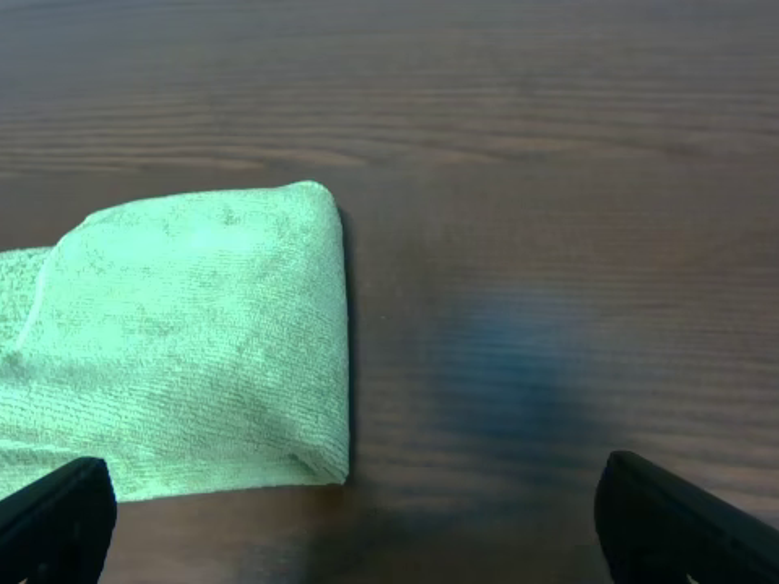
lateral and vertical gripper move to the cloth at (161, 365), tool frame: 0.066 meters to the left, 0.035 meters down
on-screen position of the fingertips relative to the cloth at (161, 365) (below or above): below
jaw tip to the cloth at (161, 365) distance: 0.115 meters
